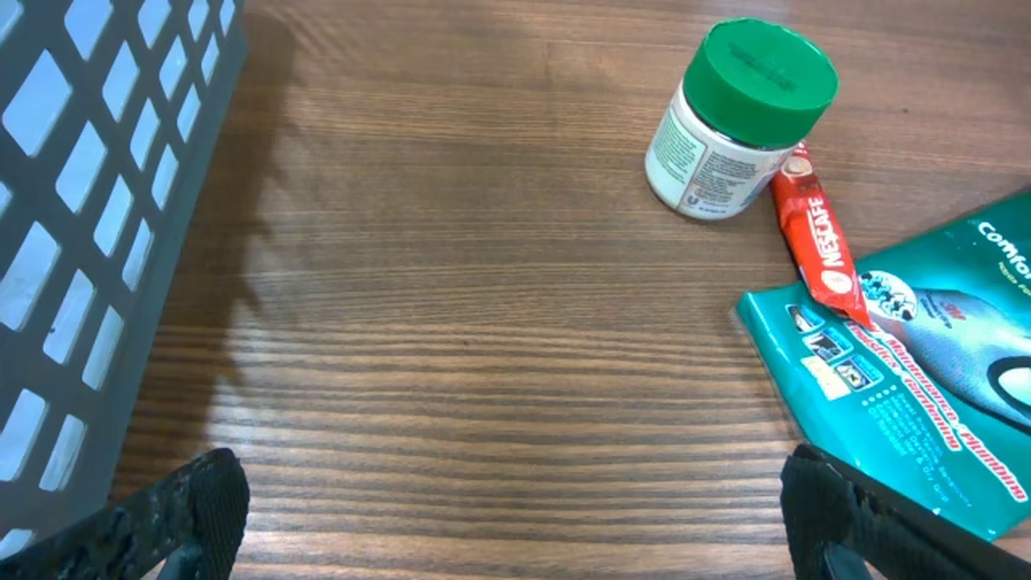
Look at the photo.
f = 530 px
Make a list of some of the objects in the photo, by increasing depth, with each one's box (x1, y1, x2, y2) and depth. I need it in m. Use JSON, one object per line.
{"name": "gray plastic basket", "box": [0, 0, 245, 557], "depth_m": 0.164}
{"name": "white jar green lid", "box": [683, 19, 838, 148], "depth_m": 0.231}
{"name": "teal plastic packet", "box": [736, 192, 1031, 541], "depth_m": 0.236}

